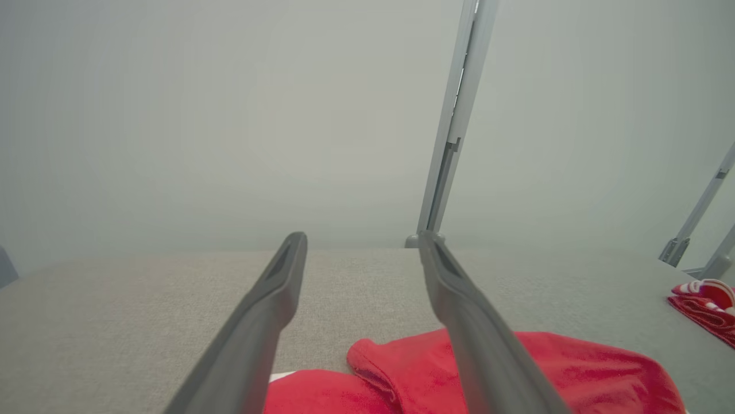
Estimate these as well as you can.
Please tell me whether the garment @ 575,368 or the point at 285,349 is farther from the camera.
The point at 285,349.
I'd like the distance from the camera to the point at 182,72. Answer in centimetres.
~50.0 cm.
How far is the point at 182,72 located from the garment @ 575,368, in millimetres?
~687 mm.
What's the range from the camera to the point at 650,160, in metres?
~0.792 m.
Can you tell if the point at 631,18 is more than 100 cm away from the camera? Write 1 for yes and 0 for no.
0
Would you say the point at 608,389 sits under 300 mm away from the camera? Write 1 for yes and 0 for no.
1
